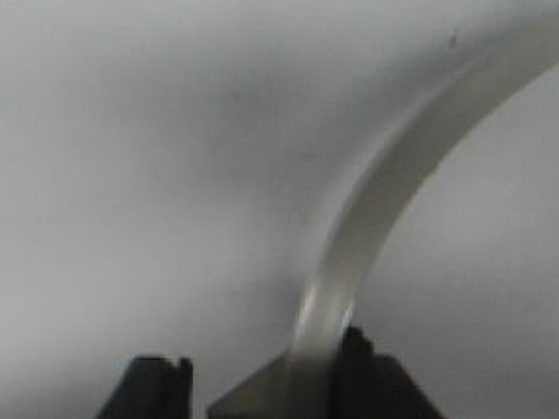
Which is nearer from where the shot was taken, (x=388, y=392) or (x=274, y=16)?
(x=388, y=392)

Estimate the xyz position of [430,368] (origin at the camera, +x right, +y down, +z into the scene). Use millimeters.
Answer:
(28, 30, 181)

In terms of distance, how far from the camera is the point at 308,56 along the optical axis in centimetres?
18.0

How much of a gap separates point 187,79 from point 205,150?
0.014 m

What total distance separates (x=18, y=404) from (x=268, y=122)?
7.0cm

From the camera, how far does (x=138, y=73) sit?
17.8cm

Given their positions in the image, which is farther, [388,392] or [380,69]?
[380,69]

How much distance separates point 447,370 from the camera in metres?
0.181

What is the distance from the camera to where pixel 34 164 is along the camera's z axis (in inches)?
6.96

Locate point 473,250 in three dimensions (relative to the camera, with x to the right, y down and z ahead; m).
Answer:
(0.036, 0.008, 0.182)

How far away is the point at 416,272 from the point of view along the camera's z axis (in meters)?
0.181

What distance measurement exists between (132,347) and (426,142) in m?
0.077

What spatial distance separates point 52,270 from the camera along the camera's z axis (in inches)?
6.99

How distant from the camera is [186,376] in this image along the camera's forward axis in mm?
122

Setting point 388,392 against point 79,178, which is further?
point 79,178

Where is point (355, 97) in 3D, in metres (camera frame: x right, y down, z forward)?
(0.014, -0.021, 0.180)

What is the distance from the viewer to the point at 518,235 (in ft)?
0.601

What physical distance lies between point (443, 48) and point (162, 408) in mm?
101

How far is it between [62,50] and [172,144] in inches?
1.04

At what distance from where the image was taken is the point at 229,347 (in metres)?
0.180

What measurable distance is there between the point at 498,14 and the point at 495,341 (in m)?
0.061
